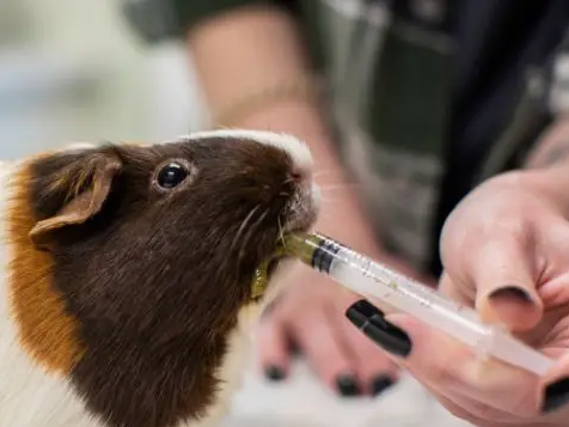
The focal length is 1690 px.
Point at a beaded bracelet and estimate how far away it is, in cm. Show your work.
Pixel: (265, 99)
Edges: (216, 117), (311, 83)
Apparent size = √((311 - 216)² + (117 - 83)²) = 101 px
True size ≈ 5.5 cm
Depth = focal length × true size / apparent size = 1690 × 5.5 / 101 = 92.0 cm
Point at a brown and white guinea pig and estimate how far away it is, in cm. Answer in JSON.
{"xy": [11, 317], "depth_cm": 57.1}
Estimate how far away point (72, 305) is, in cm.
56.7
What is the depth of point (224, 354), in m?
0.583
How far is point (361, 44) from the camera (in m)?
0.874
